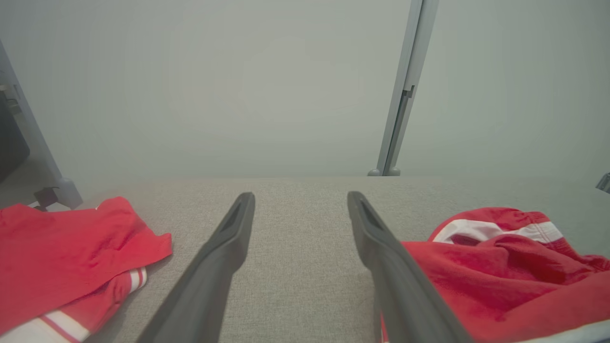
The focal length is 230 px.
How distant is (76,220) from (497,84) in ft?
3.312

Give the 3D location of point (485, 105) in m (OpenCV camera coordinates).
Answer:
(0.560, -0.239, 0.714)

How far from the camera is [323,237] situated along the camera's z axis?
0.299m

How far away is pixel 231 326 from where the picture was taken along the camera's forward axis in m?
0.202

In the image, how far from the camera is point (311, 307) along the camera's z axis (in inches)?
8.62

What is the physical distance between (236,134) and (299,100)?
0.201 m

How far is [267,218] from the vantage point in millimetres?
331

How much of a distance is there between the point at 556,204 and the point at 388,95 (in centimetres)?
45.0

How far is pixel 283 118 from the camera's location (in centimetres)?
66.5

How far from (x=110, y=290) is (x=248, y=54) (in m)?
0.560

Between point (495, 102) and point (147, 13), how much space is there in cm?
97.7

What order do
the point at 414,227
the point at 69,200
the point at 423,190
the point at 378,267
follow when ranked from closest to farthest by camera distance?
the point at 378,267
the point at 414,227
the point at 423,190
the point at 69,200

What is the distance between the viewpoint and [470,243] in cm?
24.0

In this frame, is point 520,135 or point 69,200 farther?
point 520,135

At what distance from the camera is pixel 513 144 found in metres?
0.789

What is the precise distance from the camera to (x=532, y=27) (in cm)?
60.8

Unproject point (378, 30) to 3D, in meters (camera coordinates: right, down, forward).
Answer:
(0.182, -0.386, 0.584)

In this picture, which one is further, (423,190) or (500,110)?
(500,110)

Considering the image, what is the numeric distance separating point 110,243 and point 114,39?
0.532 meters

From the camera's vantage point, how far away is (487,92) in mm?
694

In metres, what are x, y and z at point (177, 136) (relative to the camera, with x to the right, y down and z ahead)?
(-0.362, -0.127, 0.647)

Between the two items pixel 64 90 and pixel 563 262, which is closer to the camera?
pixel 563 262

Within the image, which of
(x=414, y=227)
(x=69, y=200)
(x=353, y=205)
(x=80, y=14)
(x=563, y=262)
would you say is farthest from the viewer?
(x=69, y=200)
